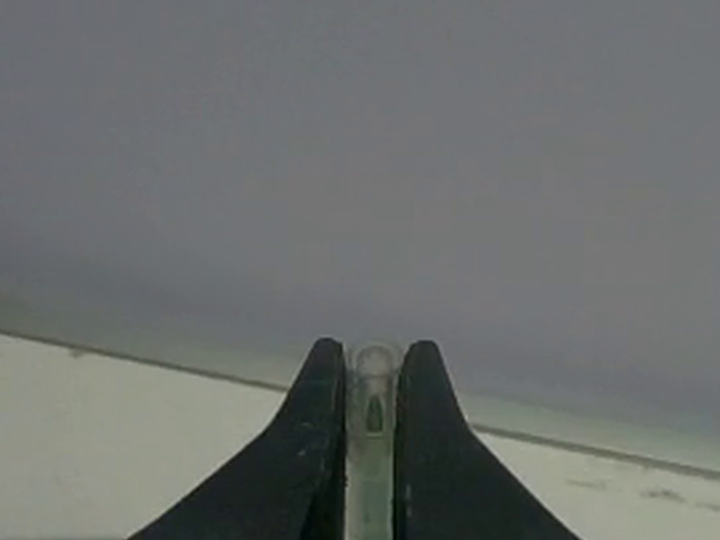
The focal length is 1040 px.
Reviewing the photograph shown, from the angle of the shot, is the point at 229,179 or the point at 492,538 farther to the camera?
the point at 229,179

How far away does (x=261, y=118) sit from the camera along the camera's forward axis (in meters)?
0.502

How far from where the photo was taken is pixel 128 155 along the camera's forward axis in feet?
1.773

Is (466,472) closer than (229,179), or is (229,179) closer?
(466,472)

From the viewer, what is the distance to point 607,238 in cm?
49.6

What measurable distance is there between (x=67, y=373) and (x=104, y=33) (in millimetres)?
198

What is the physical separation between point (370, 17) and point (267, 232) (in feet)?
0.491

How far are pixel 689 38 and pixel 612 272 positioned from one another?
137 millimetres

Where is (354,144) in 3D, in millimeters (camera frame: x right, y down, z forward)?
(-2, -60, 497)

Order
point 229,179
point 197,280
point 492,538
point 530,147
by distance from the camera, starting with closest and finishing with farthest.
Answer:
point 492,538 < point 530,147 < point 229,179 < point 197,280

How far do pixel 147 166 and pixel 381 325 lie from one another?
0.153 metres

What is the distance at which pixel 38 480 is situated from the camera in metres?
0.537

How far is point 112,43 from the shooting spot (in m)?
0.494

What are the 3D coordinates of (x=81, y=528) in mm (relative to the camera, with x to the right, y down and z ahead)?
(-136, 126, 517)

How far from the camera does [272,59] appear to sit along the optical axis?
475 mm

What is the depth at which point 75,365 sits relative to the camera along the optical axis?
0.592 meters

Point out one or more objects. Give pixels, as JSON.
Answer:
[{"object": "thin translucent plastic pen", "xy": [373, 379]}]

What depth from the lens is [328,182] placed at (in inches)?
20.39
